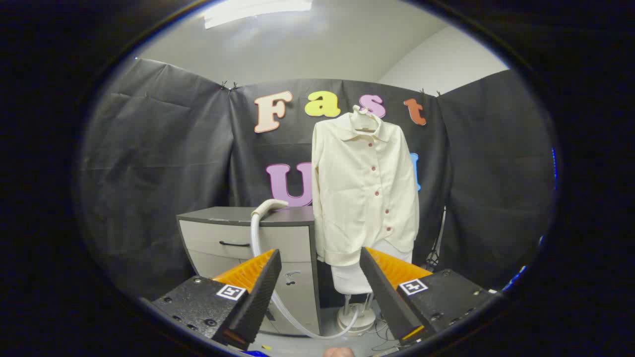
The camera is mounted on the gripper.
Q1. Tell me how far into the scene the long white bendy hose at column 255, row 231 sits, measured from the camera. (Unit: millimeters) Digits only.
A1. 420

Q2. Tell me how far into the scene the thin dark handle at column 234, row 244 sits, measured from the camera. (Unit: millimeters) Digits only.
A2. 444

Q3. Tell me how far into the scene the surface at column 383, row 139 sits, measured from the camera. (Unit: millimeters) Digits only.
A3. 579

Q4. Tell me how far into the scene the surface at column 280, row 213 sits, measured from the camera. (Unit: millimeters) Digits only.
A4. 604

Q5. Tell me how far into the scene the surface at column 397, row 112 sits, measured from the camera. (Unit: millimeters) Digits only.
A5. 1016

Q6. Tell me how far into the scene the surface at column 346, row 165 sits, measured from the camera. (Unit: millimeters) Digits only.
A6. 553

